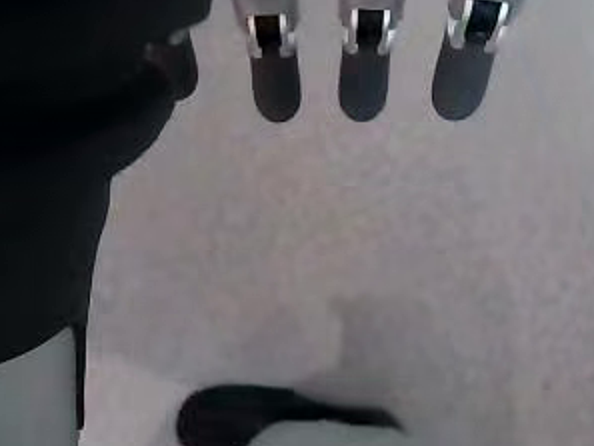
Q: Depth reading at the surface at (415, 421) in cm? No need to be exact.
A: 56
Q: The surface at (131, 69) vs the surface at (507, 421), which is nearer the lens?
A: surface at (131, 69)
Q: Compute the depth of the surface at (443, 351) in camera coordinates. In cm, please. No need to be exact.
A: 58
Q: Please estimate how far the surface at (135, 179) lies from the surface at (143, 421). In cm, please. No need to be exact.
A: 23
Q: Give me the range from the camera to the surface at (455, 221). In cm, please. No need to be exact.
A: 61
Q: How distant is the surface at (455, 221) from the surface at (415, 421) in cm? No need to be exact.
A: 19
